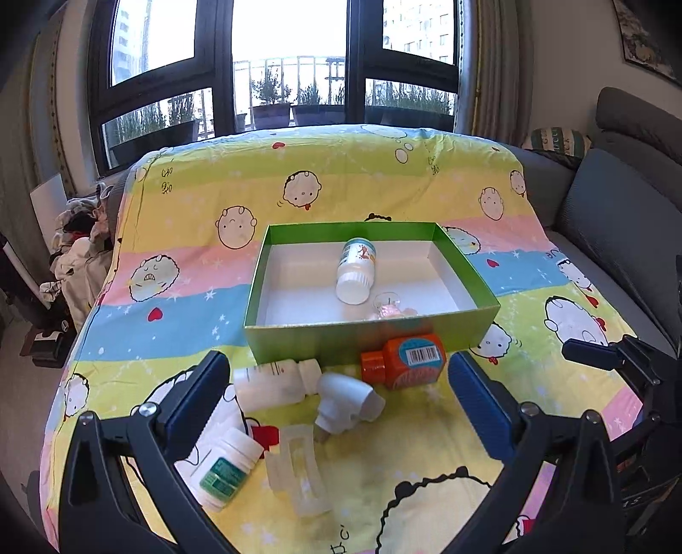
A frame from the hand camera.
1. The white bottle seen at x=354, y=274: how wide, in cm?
Approx. 4.8 centimetres.
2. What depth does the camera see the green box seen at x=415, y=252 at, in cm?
Approx. 43.7 centimetres.
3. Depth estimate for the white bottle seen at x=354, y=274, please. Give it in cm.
Approx. 33.6 centimetres.
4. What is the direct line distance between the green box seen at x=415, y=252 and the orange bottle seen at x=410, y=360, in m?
Approx. 0.248 metres.
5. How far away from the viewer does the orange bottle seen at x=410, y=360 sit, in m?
Approx. 0.230 metres.
